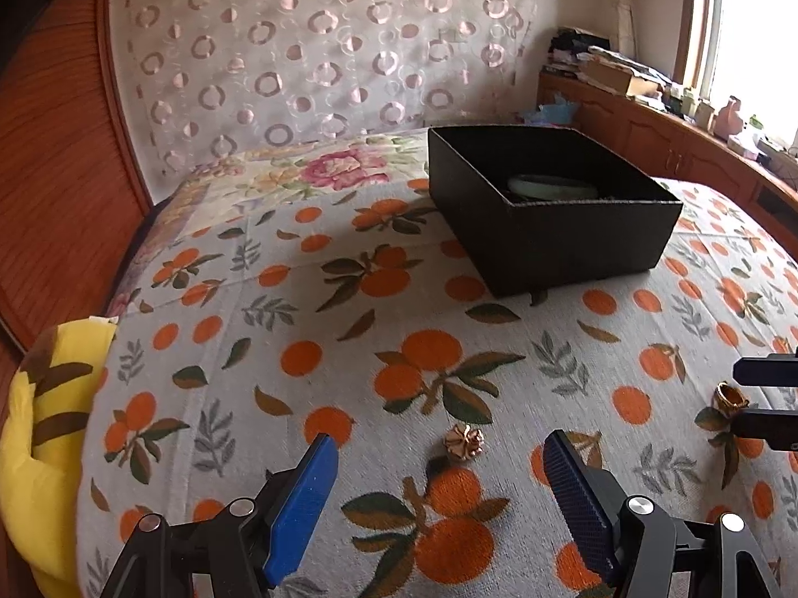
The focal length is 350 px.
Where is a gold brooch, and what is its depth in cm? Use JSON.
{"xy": [462, 441], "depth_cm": 13.2}
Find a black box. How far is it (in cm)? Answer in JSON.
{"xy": [522, 247], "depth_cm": 15.6}
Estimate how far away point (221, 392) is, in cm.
14.3
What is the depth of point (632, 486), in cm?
11.9
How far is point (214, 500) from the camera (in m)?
0.111
